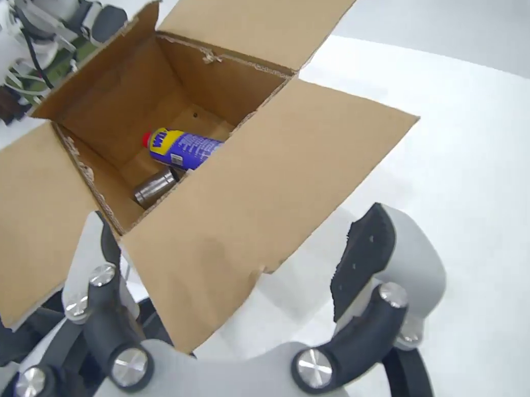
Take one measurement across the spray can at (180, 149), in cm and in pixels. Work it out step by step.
True span ≈ 5.7 cm
Edges: (176, 166), (184, 133)
Span in the image = √((184 - 176)² + (166 - 133)²) = 34 px
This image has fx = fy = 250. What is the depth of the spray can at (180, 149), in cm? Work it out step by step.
Distance = focal length · true span / span in the image = 250 · 5.7 / 34 = 41.9 cm
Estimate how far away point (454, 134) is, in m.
0.312
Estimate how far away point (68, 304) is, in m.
0.080
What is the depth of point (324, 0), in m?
0.254
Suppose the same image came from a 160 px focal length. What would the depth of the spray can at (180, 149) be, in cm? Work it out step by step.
Distance = focal length · true span / span in the image = 160 · 5.7 / 34 = 26.8 cm
